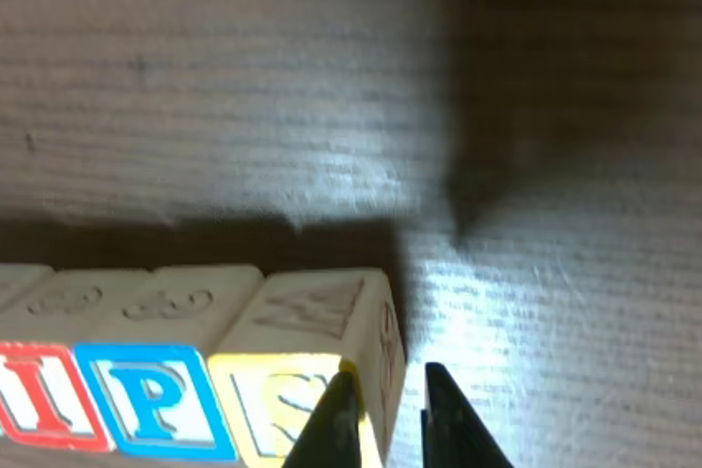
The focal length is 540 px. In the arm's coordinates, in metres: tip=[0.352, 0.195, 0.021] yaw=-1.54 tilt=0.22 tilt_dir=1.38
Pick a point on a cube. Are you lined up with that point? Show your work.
Cube: at (313, 328)
Spot straight below the gripper: (396, 350)
Offset right in the picture ≈ -0.015 m
Offset up in the picture ≈ 0.009 m
Picture right, in the arm's axes = (cos(yaw), sin(yaw)) = (cos(-1.54), sin(-1.54)) = (0.031, -1.000)
Picture up, in the arm's axes = (-sin(yaw), cos(yaw)) = (1.000, 0.031)
Move = offset right · picture right + offset up · picture up = -0.015 · (0.031, -1.000) + 0.009 · (1.000, 0.031) = (0.009, 0.015) m
Target = tip + move = (0.352, 0.195) + (0.009, 0.015) = (0.361, 0.210) m
Length of the move = √(0.009² + 0.015²) = 0.017 m
Lined up (within 0.02 m)? 0.017 < 0.02, so yes
